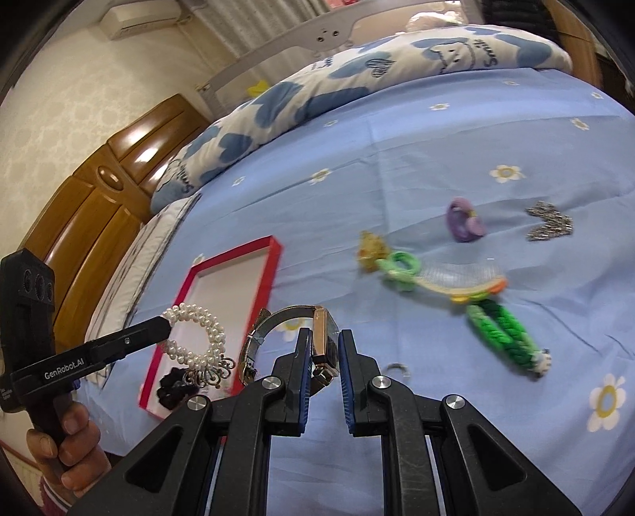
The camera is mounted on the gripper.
I wonder if the surface at (x=343, y=87) is further away from the camera than the surface at (x=428, y=106). Yep
Need to know how much deeper the surface at (x=168, y=139) is than the surface at (x=391, y=151). 28.4 inches
depth from camera for the surface at (x=397, y=74) 21.9 inches
Distance of the surface at (x=397, y=74) relative to the surface at (x=428, y=106)? 9.8 inches
How far into the scene is the surface at (x=385, y=350), counting from the camera? 7.9 inches
Based on this photo, what's the distance between the surface at (x=168, y=139) and the surface at (x=391, y=151)? 55.9 inches
Find the depth of the surface at (x=254, y=196). 21.4 inches
